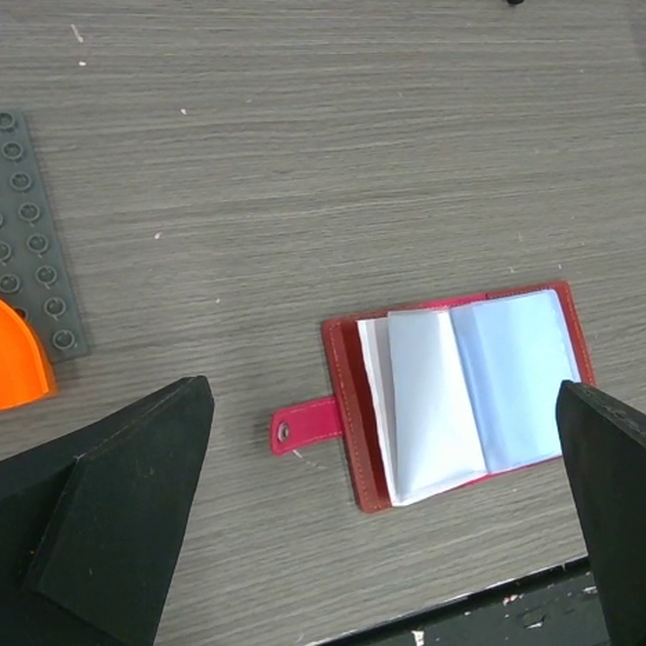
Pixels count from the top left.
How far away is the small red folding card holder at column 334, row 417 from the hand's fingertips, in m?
0.172m

